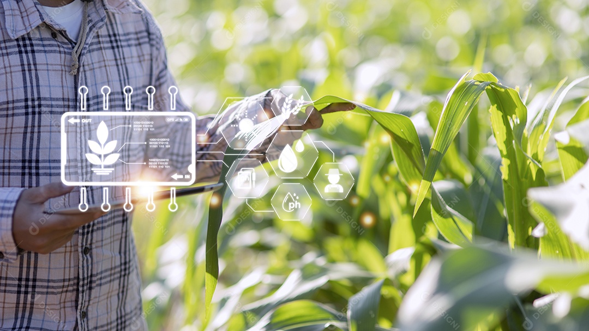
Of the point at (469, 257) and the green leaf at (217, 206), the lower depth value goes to the point at (469, 257).
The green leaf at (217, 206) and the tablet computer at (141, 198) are 15 cm apart.
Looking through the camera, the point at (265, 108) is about 118 cm away.
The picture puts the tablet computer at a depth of 110 cm.
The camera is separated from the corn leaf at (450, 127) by 102 cm.
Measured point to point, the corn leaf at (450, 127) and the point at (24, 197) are 58 cm apart.
